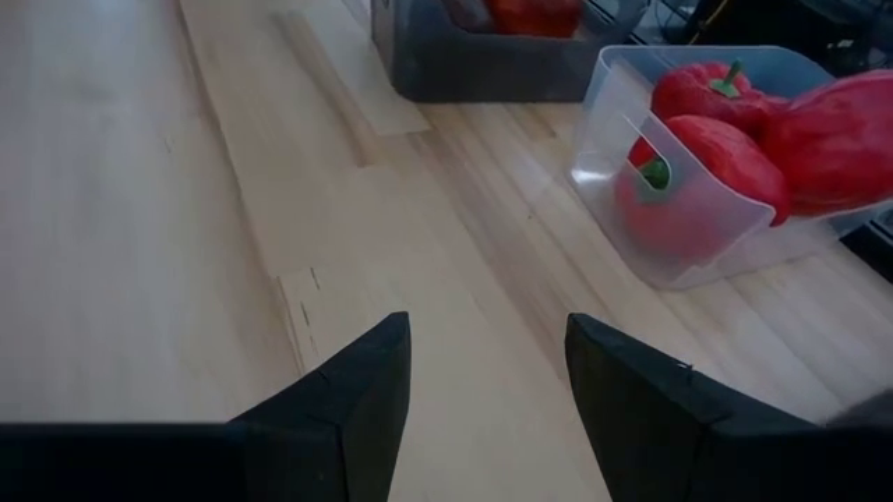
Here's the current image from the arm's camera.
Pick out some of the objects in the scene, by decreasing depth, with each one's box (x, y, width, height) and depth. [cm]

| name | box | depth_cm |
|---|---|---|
| dark gray plastic container | [371, 0, 276, 103] | 31.7 |
| red bell pepper | [652, 61, 135, 76] | 29.0 |
| red bell pepper | [615, 116, 175, 145] | 24.7 |
| red bell pepper | [760, 70, 133, 146] | 24.2 |
| clear plastic container | [569, 46, 323, 243] | 23.2 |

